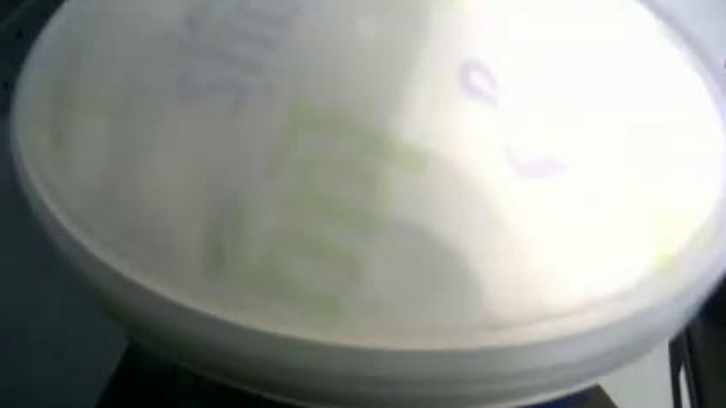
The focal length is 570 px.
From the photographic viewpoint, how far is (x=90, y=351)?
25.3 cm

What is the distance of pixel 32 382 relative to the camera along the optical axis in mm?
236

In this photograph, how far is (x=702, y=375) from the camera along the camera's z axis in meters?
0.476

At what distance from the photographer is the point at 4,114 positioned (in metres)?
0.370

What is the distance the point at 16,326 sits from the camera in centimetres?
25.5

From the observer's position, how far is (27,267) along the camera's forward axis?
28.1 cm
